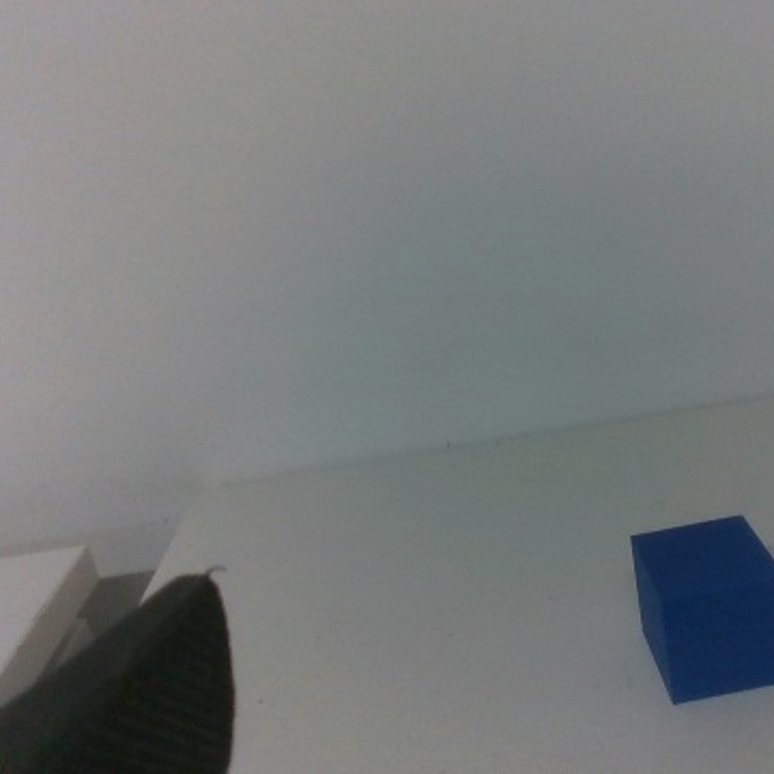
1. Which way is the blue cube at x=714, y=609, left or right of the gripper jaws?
Right.
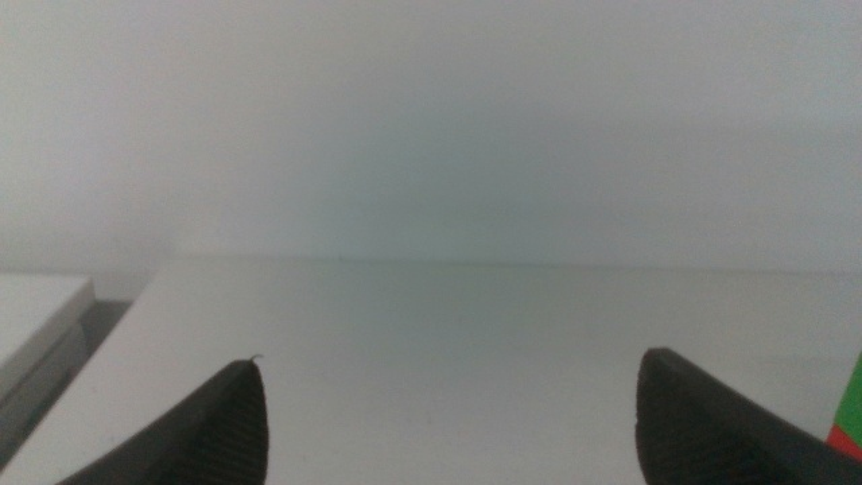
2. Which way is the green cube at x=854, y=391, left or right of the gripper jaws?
Right.
